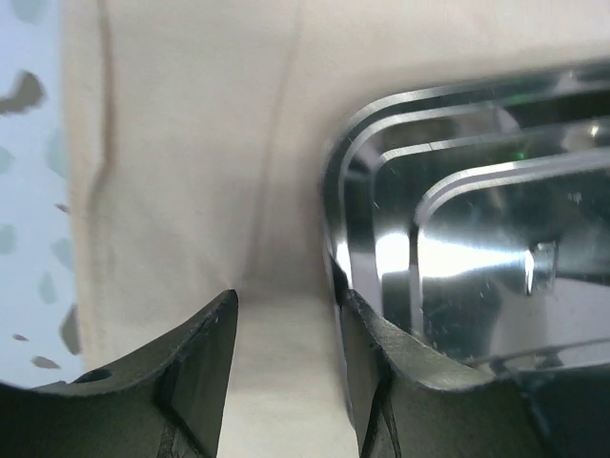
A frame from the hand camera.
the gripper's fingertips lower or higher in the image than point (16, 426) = higher
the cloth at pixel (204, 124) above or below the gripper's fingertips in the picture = above
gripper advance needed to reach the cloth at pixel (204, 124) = 0.035 m
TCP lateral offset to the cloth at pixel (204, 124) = left by 0.029 m
